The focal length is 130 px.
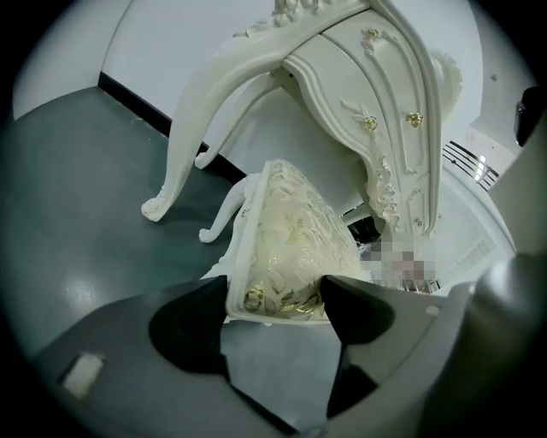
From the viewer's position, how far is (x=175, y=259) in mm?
368

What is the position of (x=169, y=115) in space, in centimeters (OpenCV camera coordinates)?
(-54.5, -53.0, 46.0)

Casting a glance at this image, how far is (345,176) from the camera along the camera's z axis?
2.305 ft

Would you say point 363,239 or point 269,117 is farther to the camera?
point 363,239

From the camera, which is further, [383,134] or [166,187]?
[166,187]

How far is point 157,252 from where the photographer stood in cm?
33.2

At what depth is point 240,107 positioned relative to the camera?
1.318ft

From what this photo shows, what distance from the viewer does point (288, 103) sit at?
0.449 meters

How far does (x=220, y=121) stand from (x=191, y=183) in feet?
1.047

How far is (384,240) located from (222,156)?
879 mm

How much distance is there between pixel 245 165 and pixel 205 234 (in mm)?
428

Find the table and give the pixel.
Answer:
(343, 69)

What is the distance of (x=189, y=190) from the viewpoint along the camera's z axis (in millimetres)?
536

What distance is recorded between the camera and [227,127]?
0.456 metres

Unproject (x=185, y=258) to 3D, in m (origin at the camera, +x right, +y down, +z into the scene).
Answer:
(-0.312, 0.148, 0.396)

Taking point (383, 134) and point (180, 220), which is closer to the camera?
point (383, 134)

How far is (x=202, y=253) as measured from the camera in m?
0.455

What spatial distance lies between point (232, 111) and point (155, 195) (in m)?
0.443
